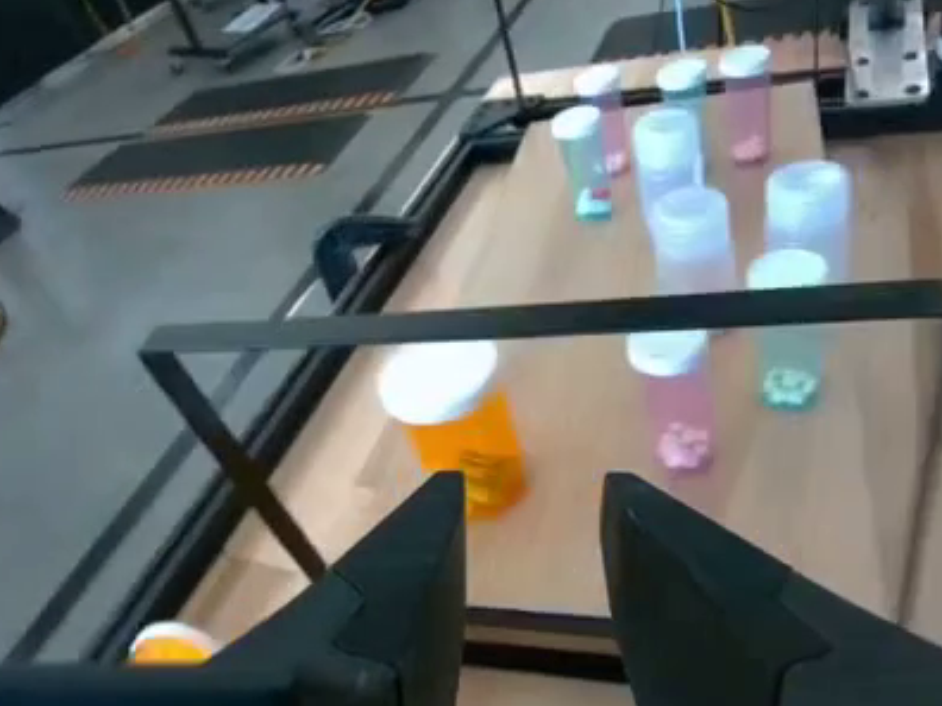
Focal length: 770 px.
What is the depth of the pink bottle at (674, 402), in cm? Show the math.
Real size ≈ 2.5 cm
Edges: (647, 405), (713, 399)
Size in pixels = √((713 - 647)² + (405 - 399)²) = 66 px
Depth = focal length · real size / size in pixels = 770 · 2.5 / 66 = 29.2 cm
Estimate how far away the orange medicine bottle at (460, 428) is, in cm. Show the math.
Real size ≈ 3.7 cm
Edges: (412, 440), (509, 417)
Size in pixels = √((509 - 412)² + (440 - 417)²) = 100 px
Depth = focal length · real size / size in pixels = 770 · 3.7 / 100 = 28.5 cm
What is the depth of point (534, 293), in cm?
41.5
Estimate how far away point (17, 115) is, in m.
4.418
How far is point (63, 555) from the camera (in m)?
1.621
